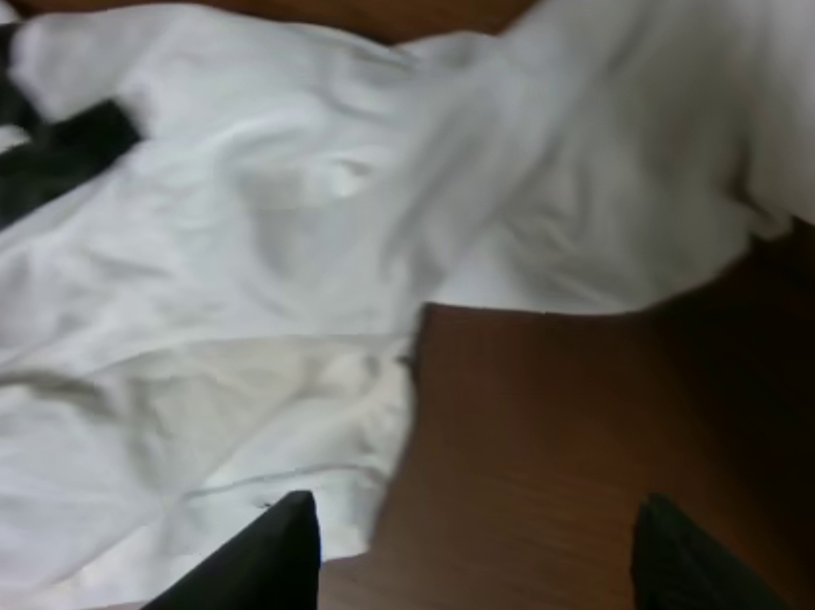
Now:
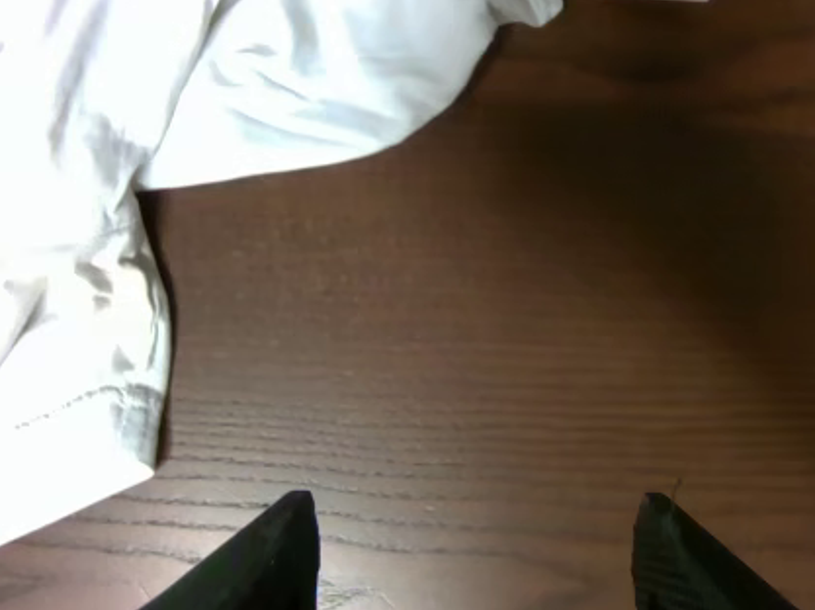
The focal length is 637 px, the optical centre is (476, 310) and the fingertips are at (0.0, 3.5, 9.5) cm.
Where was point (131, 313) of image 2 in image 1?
[386, 404]
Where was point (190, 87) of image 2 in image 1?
[488, 230]
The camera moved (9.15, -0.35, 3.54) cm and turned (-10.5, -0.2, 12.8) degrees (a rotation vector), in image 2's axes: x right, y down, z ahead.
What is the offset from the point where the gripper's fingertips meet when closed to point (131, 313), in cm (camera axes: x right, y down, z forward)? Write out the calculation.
In image 1: (386, 404)
Lens distortion: small
Corrected for the turn = (386, 404) rotated by (10.5, 0.2, -12.8) degrees = (399, 305)
Shift in x = 399 - 131 = 268 px
Pixels from centre = 399 - 476 = -77 px
Depth = (focal length · move right - pixels from centre · move ahead) / shift = (637 · 9.15 - (-77) · 3.54) / 268 = (5828.55 - (-272.58)) / 268 = 6101.13 / 268 = 22.8 cm
Right of the camera ≈ -12.5 cm
Down from the camera ≈ 0.1 cm
From the fingertips = (right, down, depth) - fingertips = (-12.5, 0.1, 22.8) - (0.0, 3.5, 9.5) = (-12.5, -3.4, 13.3) cm
Would closing now pinch that exact spot? no
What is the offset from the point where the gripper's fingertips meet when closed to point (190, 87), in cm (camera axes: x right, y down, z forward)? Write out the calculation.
In image 1: (488, 230)
Lens distortion: small
Corrected for the turn = (488, 230) rotated by (10.5, 0.2, -12.8) degrees = (459, 107)
Shift in x = 459 - 190 = 269 px
Pixels from centre = 459 - 476 = -17 px
Depth = (focal length · move right - pixels from centre · move ahead) / shift = (637 · 9.15 - (-17) · 3.54) / 269 = (5828.55 - (-60.18)) / 269 = 5888.73 / 269 = 21.9 cm
Right of the camera = (x - centre x) · depth / focal length = (190 - 476) · 21.9 / 637 = -9.8 cm
Down from the camera = (y - centre y) · depth / focal length = (87 - 310) · 21.9 / 637 = -7.7 cm
From the fingertips = (right, down, depth) - fingertips = (-9.8, -7.7, 21.9) - (0.0, 3.5, 9.5) = (-9.8, -11.2, 12.4) cm
Would closing now pinch that exact spot? no
